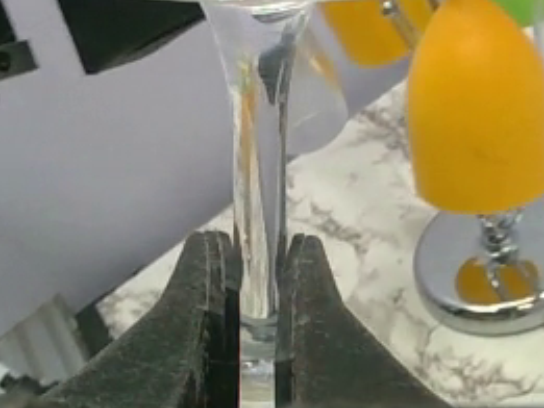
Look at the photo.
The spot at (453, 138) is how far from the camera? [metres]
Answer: 0.411 metres.
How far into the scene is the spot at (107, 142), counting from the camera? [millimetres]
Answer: 825 millimetres.
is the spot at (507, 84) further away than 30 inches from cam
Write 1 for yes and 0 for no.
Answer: 0
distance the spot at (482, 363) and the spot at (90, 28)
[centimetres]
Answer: 45.1 centimetres.
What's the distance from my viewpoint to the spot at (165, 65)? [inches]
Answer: 32.2 inches.
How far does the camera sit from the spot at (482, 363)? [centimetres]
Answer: 58.7 centimetres.
